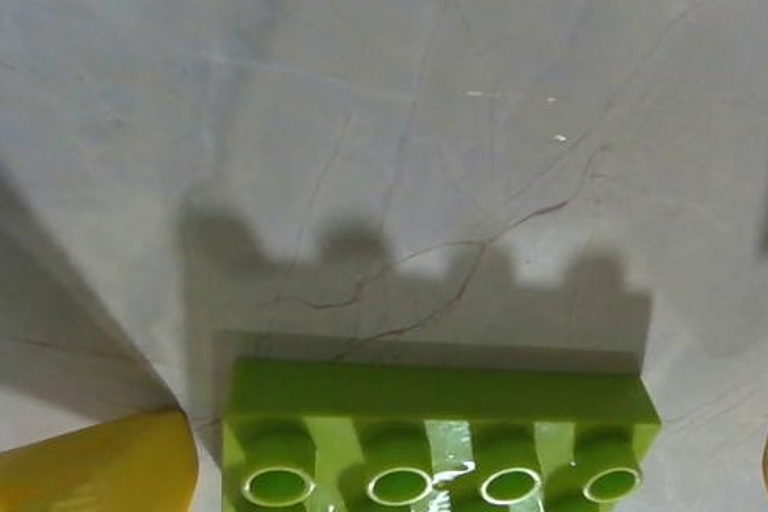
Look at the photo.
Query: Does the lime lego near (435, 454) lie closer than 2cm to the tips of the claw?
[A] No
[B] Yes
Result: [B] Yes
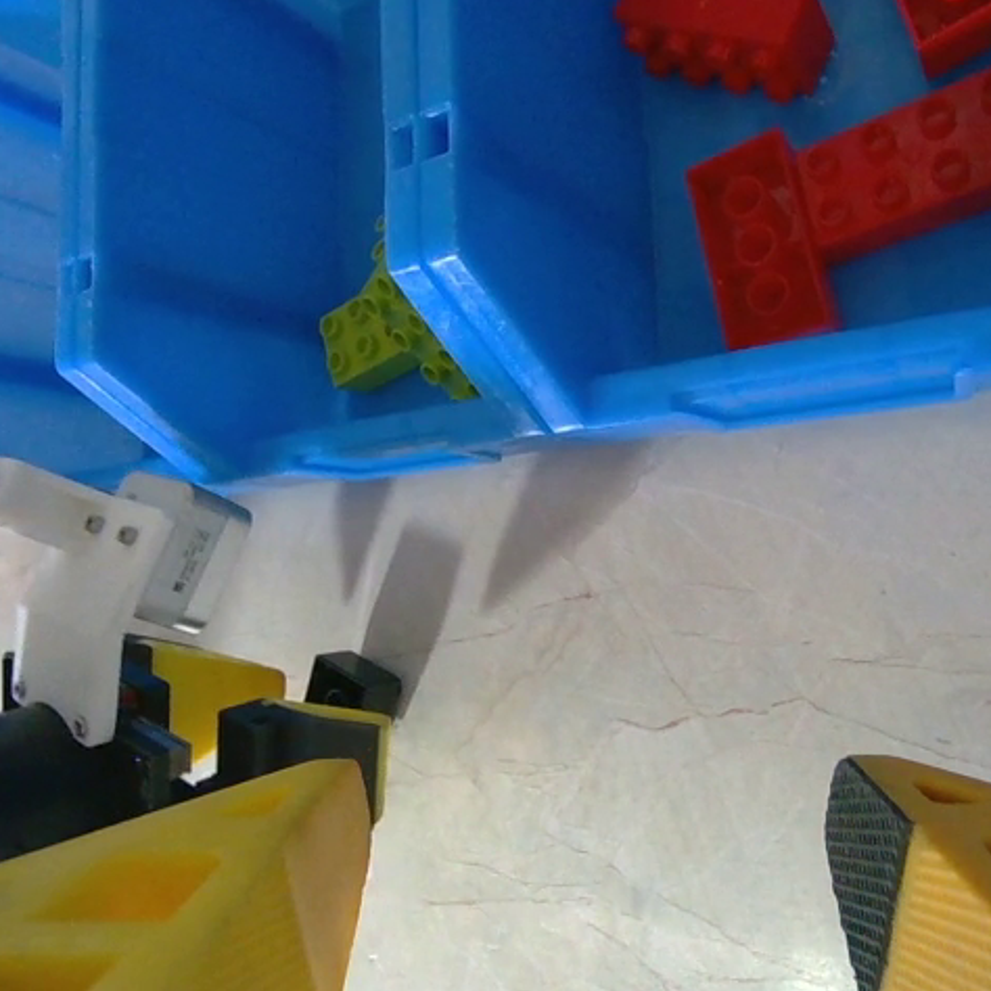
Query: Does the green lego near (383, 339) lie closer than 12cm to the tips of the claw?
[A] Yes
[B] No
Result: [B] No
